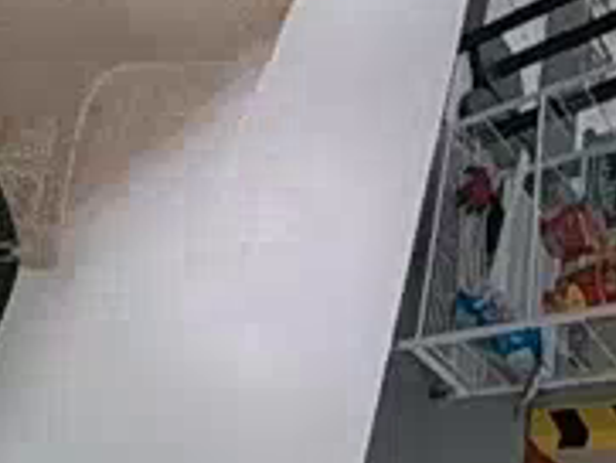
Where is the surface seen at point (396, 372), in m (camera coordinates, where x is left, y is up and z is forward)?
(-0.209, -0.343, 1.800)

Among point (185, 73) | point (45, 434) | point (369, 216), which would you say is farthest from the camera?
point (369, 216)

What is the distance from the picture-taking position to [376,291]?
44.9cm

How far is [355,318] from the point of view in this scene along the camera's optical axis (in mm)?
430

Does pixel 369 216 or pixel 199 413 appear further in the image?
pixel 369 216

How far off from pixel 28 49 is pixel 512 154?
2.320 meters

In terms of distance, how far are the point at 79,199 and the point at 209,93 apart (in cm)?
10.8

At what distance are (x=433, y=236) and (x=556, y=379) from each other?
442 mm

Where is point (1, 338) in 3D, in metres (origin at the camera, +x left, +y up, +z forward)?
(0.117, -0.041, 0.272)

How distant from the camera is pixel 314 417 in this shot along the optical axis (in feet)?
1.259

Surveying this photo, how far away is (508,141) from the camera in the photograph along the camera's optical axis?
101.35 inches

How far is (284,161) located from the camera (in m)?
0.423

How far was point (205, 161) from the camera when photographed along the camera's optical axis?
0.379 metres

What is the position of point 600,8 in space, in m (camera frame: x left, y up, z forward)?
(-1.507, 1.156, 3.947)

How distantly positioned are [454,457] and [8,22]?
179.9 centimetres

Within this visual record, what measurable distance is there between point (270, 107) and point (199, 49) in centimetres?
5.6

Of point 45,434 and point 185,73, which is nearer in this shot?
point 45,434

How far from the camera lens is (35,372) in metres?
0.279

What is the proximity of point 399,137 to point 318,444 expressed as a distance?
9.02 inches

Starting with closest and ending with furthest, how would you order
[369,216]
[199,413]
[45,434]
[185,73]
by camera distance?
[45,434] < [199,413] < [185,73] < [369,216]

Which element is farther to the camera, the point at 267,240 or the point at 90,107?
the point at 267,240

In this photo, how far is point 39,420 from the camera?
0.275 metres

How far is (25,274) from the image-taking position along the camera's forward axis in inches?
11.25
